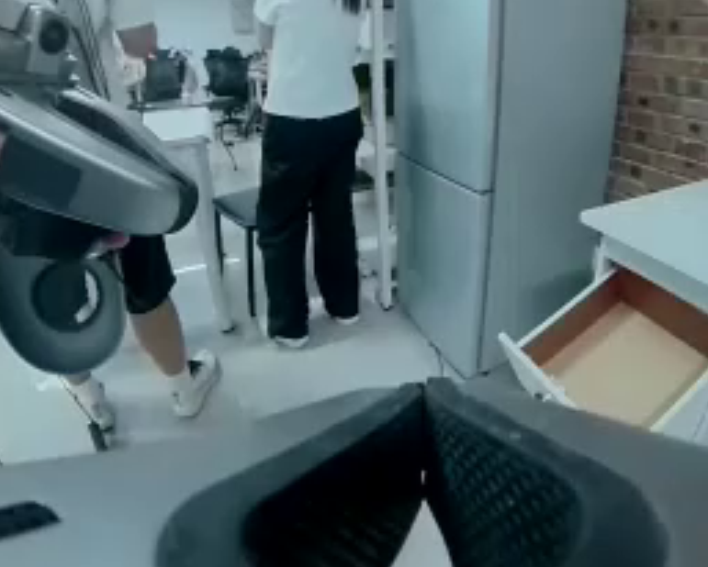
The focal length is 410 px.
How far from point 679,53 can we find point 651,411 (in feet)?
3.163

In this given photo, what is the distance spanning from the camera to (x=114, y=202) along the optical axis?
6.50 inches

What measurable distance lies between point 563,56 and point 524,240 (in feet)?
1.743

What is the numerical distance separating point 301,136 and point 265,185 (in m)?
0.212

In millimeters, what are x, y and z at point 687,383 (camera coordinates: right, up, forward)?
(579, -212, 616)

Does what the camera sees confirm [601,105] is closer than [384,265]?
Yes

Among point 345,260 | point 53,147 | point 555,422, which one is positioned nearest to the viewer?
point 555,422

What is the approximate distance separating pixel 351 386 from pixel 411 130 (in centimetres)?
84.6

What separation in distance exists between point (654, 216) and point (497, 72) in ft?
1.579

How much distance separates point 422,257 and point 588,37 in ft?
2.828

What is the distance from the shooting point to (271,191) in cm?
132.4

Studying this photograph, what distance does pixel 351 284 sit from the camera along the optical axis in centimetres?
160.9

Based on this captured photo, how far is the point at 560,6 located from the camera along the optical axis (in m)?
0.799

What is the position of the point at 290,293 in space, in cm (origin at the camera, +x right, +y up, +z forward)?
(-21.8, -3.5, 147.5)

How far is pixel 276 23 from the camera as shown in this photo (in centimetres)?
101.4

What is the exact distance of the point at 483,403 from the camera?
102 mm

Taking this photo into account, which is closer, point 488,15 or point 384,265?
point 488,15

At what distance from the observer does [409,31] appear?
108.1cm

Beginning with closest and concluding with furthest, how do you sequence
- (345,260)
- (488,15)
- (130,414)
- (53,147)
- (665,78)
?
1. (53,147)
2. (488,15)
3. (665,78)
4. (130,414)
5. (345,260)

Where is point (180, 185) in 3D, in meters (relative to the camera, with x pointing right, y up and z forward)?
(-0.079, 0.041, 0.183)

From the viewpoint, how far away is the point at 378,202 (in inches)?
59.06

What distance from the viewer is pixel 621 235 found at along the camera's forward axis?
625 millimetres
